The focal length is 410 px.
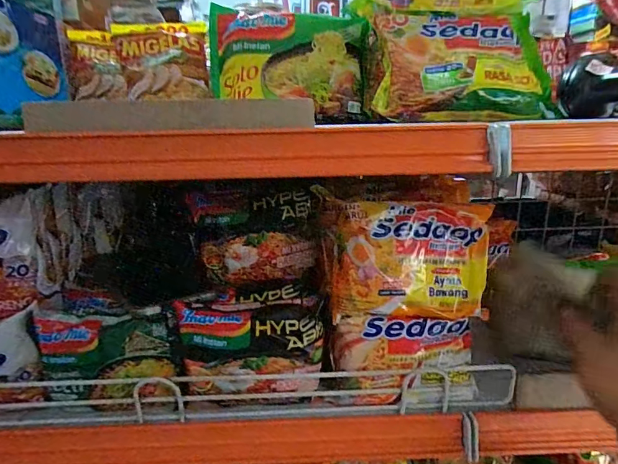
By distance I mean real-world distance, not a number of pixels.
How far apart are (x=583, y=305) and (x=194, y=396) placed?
1.064ft

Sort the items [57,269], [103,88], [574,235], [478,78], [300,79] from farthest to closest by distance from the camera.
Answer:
1. [574,235]
2. [103,88]
3. [57,269]
4. [300,79]
5. [478,78]

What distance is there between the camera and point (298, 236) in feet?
1.33

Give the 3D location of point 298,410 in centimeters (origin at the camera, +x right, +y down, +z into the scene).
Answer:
(-1.0, 16.4, 37.4)

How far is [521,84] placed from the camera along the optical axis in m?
0.32

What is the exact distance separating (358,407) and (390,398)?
0.03 m

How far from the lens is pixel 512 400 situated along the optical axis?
36.6 centimetres

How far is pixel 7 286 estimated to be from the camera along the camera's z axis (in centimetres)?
33.7

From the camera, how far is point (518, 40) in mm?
349

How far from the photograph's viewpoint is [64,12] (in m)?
0.48

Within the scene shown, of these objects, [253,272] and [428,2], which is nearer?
[428,2]

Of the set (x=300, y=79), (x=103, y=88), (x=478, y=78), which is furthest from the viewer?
(x=103, y=88)

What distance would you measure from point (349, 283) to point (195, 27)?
0.31 m

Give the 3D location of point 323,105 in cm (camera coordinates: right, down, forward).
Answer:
(1.3, -11.1, 35.7)

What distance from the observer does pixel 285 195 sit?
40.4 centimetres

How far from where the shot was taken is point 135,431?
0.37 metres

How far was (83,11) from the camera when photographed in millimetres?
497

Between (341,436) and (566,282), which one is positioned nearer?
(566,282)

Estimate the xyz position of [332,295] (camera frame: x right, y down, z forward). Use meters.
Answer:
(0.021, 0.056, 0.359)

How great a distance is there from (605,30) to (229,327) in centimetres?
66.5

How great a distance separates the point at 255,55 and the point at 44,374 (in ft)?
1.10

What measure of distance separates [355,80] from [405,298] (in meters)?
0.19
